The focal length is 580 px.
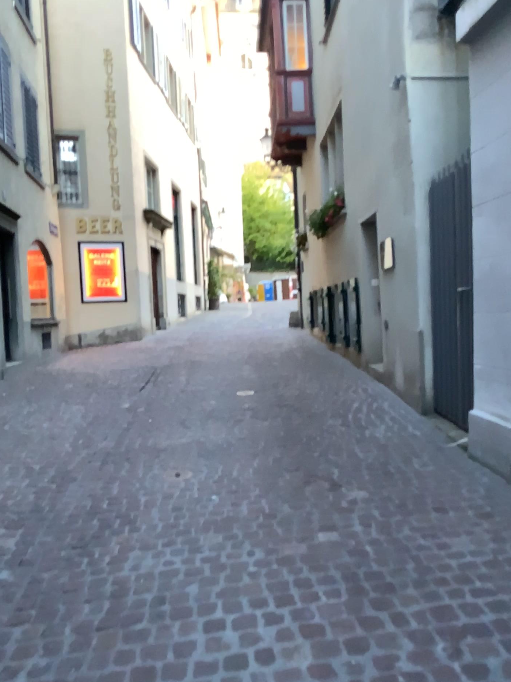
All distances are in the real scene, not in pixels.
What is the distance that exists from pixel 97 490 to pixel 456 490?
2251 millimetres

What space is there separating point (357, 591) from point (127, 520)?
150 centimetres

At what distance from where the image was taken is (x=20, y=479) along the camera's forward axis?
13.1 ft

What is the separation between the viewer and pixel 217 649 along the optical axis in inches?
83.6

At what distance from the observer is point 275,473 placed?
3898 millimetres

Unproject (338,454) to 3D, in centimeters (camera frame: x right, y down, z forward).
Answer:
(60, 83, 424)

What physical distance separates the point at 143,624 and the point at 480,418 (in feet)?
8.30

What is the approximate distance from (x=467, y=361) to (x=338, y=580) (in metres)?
2.28

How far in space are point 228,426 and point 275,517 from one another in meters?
1.84

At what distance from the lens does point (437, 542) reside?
9.23 ft

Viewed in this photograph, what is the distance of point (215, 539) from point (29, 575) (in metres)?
0.91

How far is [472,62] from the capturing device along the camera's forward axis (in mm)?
3765

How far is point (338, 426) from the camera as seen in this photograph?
16.3ft

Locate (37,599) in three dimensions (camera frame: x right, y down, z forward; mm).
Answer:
(-954, 1129, 2547)

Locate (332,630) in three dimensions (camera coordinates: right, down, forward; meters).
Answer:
(0.29, 1.07, 2.17)

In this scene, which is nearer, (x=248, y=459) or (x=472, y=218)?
(x=472, y=218)

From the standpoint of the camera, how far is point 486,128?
3.61m

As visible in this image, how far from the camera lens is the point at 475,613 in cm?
221

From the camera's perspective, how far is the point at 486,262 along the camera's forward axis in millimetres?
3717
